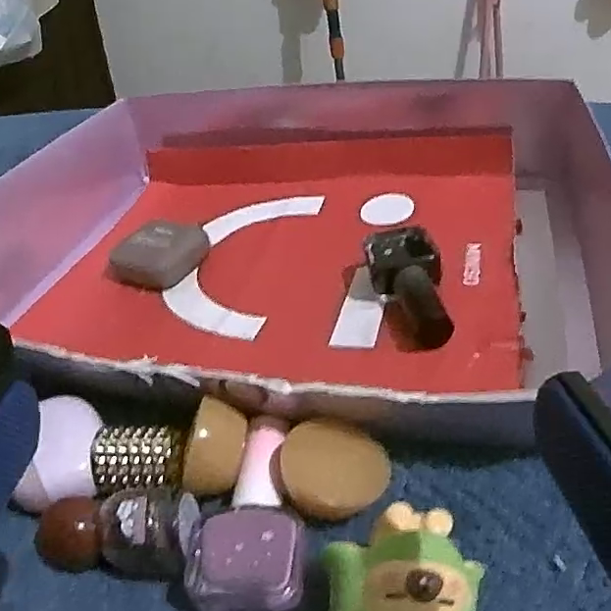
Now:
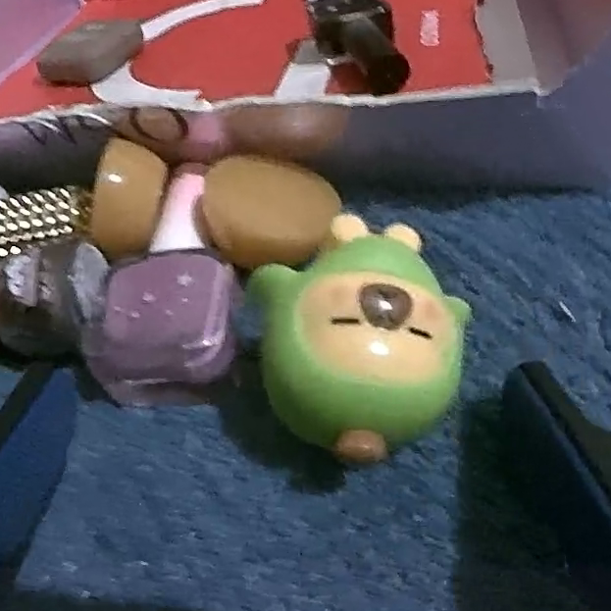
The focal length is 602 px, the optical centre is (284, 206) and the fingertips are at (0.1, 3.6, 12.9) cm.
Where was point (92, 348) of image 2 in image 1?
[190, 581]
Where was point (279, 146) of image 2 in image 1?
[342, 415]
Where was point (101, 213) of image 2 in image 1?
[193, 463]
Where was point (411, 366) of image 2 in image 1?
out of view
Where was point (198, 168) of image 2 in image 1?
[272, 422]
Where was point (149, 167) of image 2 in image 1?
[233, 423]
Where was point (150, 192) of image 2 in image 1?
[234, 446]
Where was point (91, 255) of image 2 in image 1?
[189, 505]
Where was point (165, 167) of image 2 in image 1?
[245, 421]
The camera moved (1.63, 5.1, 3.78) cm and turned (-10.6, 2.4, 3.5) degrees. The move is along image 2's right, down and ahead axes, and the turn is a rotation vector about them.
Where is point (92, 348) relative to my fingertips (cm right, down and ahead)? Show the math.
Match in image 1: (190, 581)
Lens distortion: large, but it has little effect on this depth
With the camera's turn undone = (190, 581) rotated by (10.6, -2.4, -3.5) degrees = (192, 448)
Disparity in x = 192 - 92 = 100 px
Pixels from centre = 192 - 284 = -92 px
Depth = (focal length × move right - pixels from centre × move ahead) / disparity = (602 × 1.63 - (-92) × 3.78) / 100 = (981.26 - (-347.76)) / 100 = 1329.02 / 100 = 13.3 cm
Right of the camera ≈ -4.5 cm
Down from the camera ≈ 3.3 cm
Offset = (right, down, depth) - fingertips = (-4.5, 3.3, 13.3) - (0.1, 3.6, 12.9) = (-4.6, -0.3, 0.4) cm
Between the fingers? maybe
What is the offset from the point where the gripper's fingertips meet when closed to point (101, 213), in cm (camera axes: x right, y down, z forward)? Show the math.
Match in image 1: (193, 463)
Lens distortion: too large to triangulate
Depth ≈ 16.3 cm
Right of the camera = (x - centre x) × depth / focal length = (101 - 284) × 16.3 / 602 = -5.0 cm
Down from the camera = (y - centre y) × depth / focal length = (213 - 206) × 16.3 / 602 = 0.2 cm
Offset = (right, down, depth) - fingertips = (-5.0, 0.2, 16.3) - (0.1, 3.6, 12.9) = (-5.1, -3.4, 3.4) cm
Between the fingers? no
